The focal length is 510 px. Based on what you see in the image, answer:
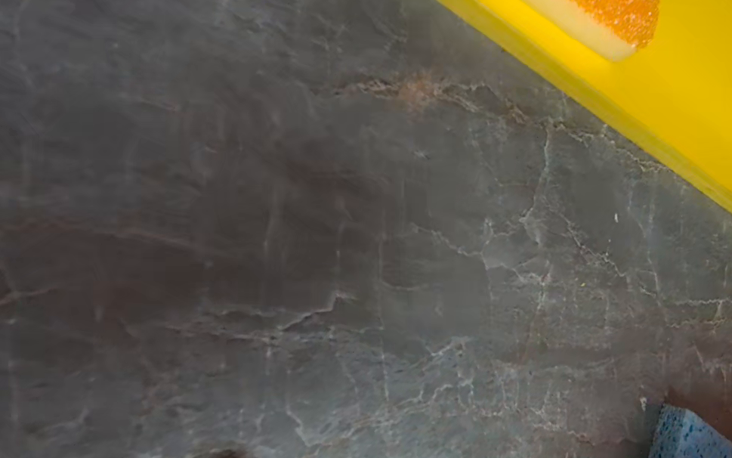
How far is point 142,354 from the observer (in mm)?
141

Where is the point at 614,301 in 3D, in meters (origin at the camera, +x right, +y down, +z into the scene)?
(0.110, 0.030, 0.209)

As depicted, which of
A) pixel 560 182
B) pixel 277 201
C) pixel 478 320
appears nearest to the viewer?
pixel 277 201

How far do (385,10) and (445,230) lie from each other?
0.240ft

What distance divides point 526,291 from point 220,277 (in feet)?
0.362

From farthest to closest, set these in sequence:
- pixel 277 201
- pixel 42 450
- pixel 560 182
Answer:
pixel 560 182
pixel 277 201
pixel 42 450

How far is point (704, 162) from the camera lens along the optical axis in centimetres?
22.7

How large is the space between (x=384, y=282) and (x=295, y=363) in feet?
0.120

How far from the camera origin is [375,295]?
0.167 metres

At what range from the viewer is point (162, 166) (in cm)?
14.7

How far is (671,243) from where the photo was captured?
229mm

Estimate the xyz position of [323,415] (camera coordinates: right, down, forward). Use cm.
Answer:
(-1.2, 5.3, 15.7)

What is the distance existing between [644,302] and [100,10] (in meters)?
0.224

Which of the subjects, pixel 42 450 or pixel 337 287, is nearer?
pixel 42 450

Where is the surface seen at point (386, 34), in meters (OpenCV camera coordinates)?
(0.008, -0.062, 0.177)

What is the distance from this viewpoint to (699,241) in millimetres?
237

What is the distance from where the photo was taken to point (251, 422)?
14.9 centimetres

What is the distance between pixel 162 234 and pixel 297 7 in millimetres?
76

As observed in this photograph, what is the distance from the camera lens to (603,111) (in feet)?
0.692

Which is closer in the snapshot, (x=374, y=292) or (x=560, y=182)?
(x=374, y=292)

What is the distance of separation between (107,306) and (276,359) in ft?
0.144

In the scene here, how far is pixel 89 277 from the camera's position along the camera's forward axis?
13.8 centimetres
